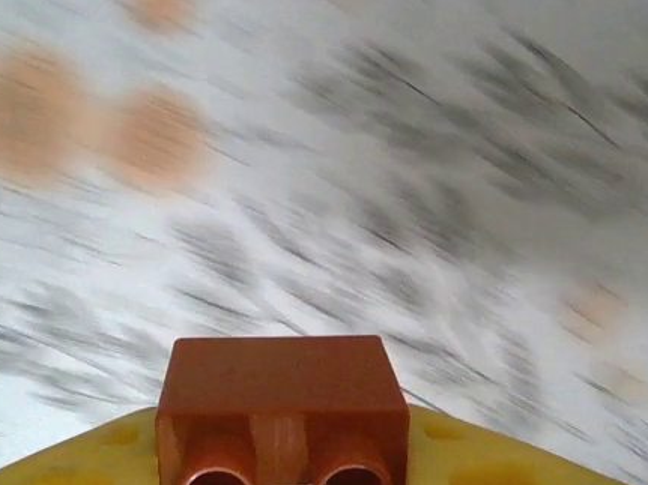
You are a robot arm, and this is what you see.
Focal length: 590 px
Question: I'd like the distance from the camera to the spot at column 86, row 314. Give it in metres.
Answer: 0.169 metres

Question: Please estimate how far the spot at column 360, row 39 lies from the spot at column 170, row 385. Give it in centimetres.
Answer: 10.2 centimetres

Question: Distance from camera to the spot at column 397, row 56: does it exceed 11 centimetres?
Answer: Yes

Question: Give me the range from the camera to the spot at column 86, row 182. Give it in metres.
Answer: 0.163 metres

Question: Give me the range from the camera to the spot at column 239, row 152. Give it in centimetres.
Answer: 15.5 centimetres

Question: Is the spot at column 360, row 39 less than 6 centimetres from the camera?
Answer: No

